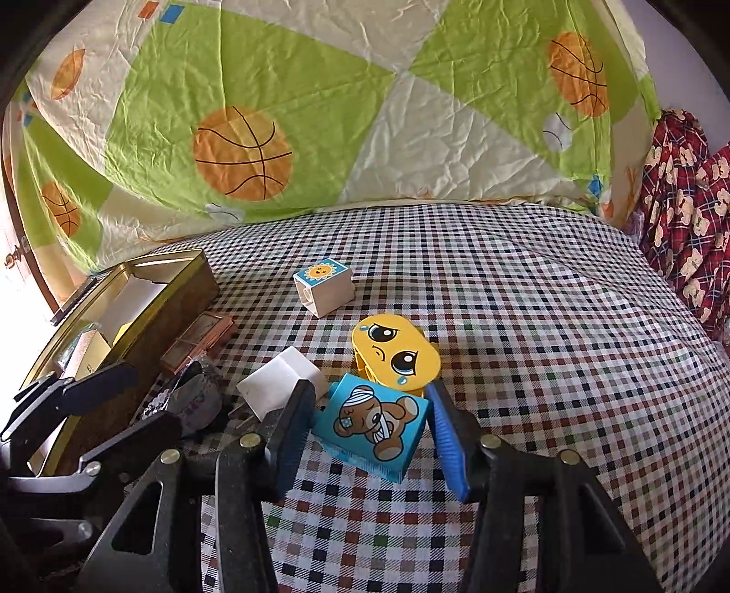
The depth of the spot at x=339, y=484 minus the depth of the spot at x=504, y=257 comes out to -6 in.
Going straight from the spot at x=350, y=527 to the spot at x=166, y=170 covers 20 in.
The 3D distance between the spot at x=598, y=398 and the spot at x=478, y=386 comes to 4 in.
